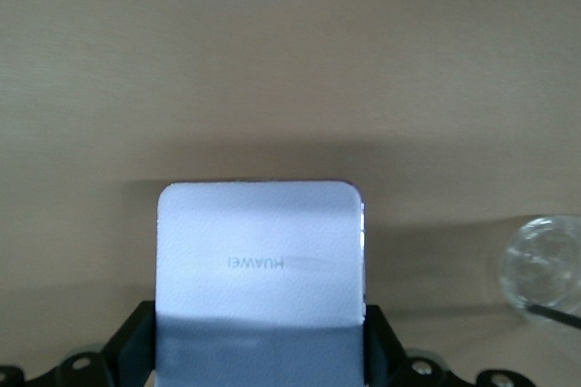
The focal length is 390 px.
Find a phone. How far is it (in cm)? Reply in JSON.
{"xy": [260, 290], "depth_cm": 13.6}
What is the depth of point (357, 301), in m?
0.13
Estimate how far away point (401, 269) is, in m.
0.21
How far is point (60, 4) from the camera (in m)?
0.17
